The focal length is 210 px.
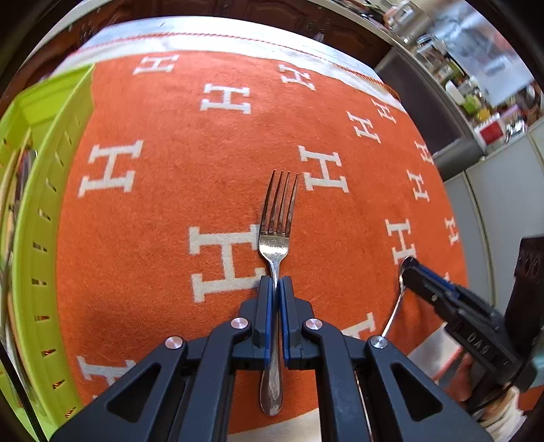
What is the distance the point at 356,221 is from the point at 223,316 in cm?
13.1

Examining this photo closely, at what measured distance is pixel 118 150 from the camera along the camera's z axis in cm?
11.7

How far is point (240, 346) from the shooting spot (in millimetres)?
72

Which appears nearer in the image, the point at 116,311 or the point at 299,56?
the point at 116,311

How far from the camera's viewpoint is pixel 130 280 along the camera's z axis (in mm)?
101

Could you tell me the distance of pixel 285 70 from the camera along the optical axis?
0.214m

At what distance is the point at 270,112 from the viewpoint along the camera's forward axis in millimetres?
176

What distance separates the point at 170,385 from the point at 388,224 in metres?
0.210

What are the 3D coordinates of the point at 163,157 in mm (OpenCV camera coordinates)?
(-76, -52, 129)

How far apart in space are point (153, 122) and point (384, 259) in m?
0.232

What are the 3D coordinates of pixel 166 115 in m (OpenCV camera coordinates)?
(-0.087, -0.096, 0.139)

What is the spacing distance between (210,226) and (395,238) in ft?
0.564

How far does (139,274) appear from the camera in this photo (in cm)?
10.3

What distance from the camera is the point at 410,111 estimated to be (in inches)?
24.21

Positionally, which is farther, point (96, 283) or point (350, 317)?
point (350, 317)

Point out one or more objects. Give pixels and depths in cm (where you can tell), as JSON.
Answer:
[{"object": "lime-green slotted basket", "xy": [44, 204]}, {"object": "spoon", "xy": [396, 306], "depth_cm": 15.9}, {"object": "silver fork", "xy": [274, 238], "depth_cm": 13.6}]

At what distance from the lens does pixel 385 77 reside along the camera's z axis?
26.61 inches

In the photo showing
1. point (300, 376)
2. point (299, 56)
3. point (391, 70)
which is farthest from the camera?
point (391, 70)
